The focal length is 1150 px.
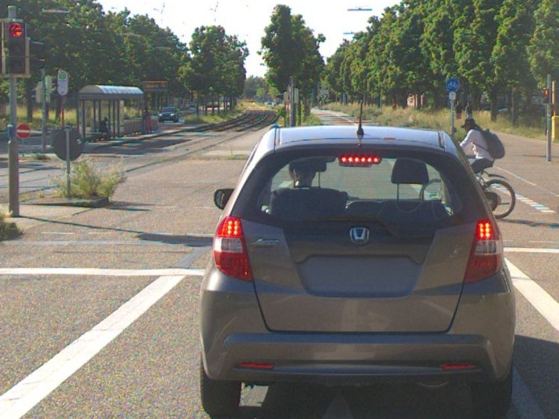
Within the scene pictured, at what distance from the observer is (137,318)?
9.46 meters

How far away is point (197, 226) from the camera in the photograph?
17769 millimetres

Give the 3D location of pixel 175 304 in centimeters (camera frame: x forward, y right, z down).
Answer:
(1019, -89, 78)

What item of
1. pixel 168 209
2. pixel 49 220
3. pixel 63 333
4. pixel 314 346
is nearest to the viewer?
pixel 314 346

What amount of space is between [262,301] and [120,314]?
4035 millimetres

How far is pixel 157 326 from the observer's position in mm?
9022

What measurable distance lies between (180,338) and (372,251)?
3.09 metres

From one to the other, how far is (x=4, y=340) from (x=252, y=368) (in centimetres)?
323

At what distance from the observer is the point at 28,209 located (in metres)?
21.1

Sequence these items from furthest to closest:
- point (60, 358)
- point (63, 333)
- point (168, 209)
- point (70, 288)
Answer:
point (168, 209), point (70, 288), point (63, 333), point (60, 358)

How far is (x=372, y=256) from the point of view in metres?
5.72

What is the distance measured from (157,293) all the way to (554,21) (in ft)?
142

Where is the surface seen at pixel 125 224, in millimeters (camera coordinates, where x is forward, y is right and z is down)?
(18072, -2357, 212)

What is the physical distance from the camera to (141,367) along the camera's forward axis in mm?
7536

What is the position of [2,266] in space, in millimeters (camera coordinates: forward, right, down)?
(13112, -3031, 579)

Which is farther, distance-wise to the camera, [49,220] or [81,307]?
[49,220]

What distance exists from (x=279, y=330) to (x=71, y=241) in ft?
33.8

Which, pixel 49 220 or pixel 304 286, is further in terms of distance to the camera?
pixel 49 220

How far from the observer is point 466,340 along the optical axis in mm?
5690

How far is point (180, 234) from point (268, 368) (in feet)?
36.5

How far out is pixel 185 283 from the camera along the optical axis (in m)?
11.5

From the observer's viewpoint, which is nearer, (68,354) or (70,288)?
(68,354)

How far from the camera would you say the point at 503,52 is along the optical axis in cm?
6483
